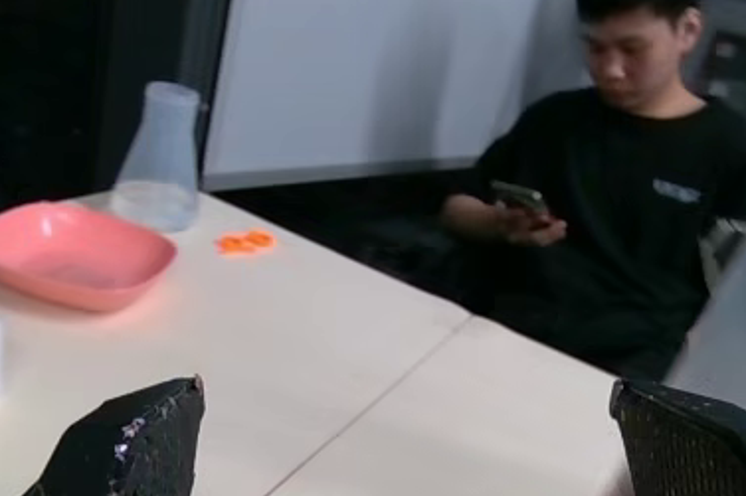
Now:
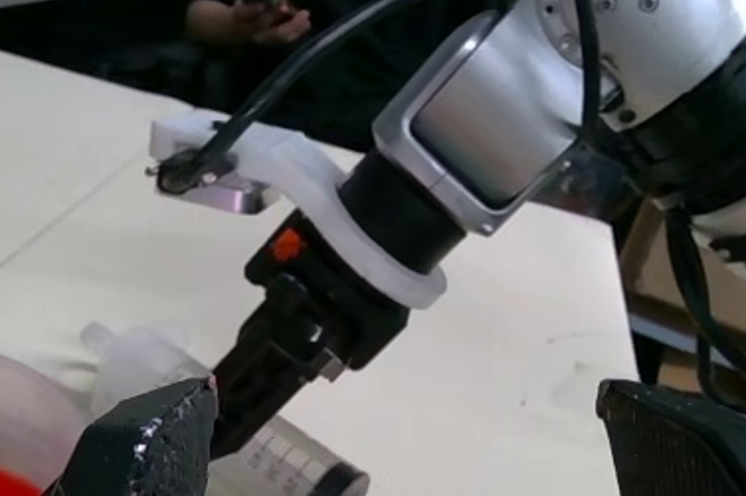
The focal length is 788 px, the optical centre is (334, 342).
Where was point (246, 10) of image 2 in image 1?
[507, 213]
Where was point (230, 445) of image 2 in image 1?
out of view
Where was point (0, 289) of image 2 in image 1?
[317, 478]
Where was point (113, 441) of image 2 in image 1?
on the gripper
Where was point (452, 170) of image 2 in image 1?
out of view
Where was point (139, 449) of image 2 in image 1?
on the gripper
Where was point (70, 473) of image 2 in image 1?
on the gripper
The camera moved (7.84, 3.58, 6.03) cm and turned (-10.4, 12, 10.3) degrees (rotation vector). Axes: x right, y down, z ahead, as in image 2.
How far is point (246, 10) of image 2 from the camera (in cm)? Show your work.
In image 1: (507, 213)
Lens distortion: small
Without the rotation = (507, 213) rotated by (10.4, -12, -10.3) degrees = (304, 49)
Parallax in x = 304 - 246 = 58 px
Pixels from centre = 304 - 334 = -30 px
Depth = (focal length * move right - pixels from centre * move ahead) / parallax = (788 * 7.84 - (-30) * 6.03) / 58 = (6177.92 - (-180.9)) / 58 = 6358.82 / 58 = 109.6 cm
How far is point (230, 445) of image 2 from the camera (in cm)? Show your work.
In image 1: out of view, so can't triangulate
Depth by eye: about 28.9 cm
